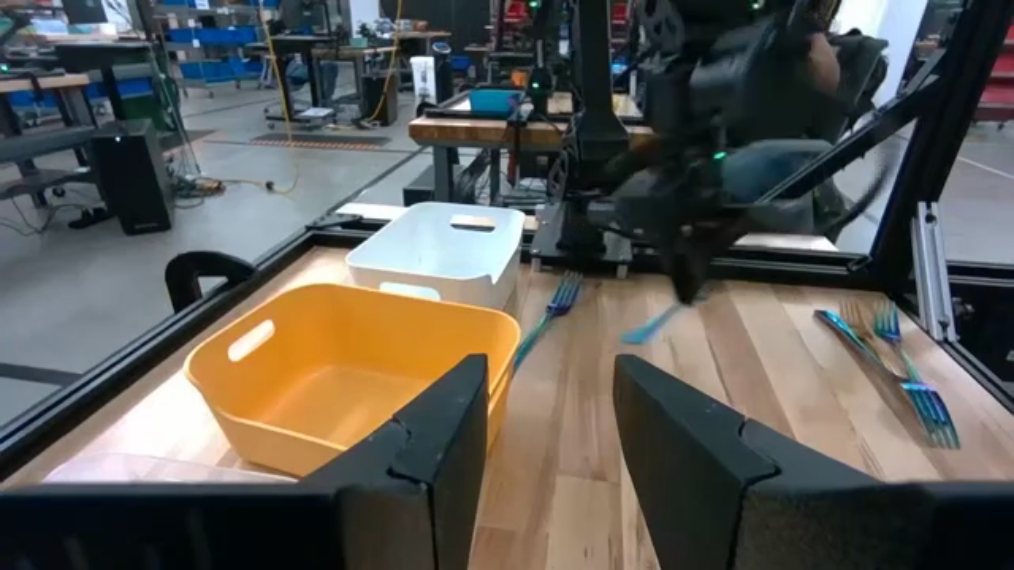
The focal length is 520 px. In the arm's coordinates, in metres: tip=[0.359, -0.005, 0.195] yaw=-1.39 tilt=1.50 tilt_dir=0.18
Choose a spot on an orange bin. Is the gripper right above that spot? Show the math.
Orange bin: pixel (308, 372)
Where the gripper would land: below the picture
Error right in the picture ≈ -0.180 m
Error up in the picture ≈ 0.279 m
Picture right, in the arm's axes = (cos(yaw), sin(yaw)) = (cos(-1.39), sin(-1.39)) = (0.180, -0.984)
Picture up, in the arm's axes = (-sin(yaw), cos(yaw)) = (0.984, 0.180)
Move = error right * picture right + error up * picture up = -0.180 * (0.180, -0.984) + 0.279 * (0.984, 0.180) = (0.242, 0.227) m
Goal = tip + move = (0.359, -0.005) + (0.242, 0.227) = (0.601, 0.222) m
Distance to move = sqrt(0.242^2 + 0.227^2) = 0.332 m
Lined up (within 0.02 m)? 0.332 >= 0.02, so no
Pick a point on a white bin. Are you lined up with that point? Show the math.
White bin: pixel (441, 254)
Where the gripper would land: below the picture
Error right in the picture ≈ -0.080 m
Error up in the picture ≈ 0.404 m
Picture right, in the arm's axes = (cos(yaw), sin(yaw)) = (cos(-1.39), sin(-1.39)) = (0.180, -0.984)
Picture up, in the arm's axes = (-sin(yaw), cos(yaw)) = (0.984, 0.180)
Move = error right * picture right + error up * picture up = -0.080 * (0.180, -0.984) + 0.404 * (0.984, 0.180) = (0.383, 0.151) m
Goal = tip + move = (0.359, -0.005) + (0.383, 0.151) = (0.742, 0.146) m
Distance to move = sqrt(0.383^2 + 0.151^2) = 0.412 m
Lined up (within 0.02 m)? 0.412 >= 0.02, so no
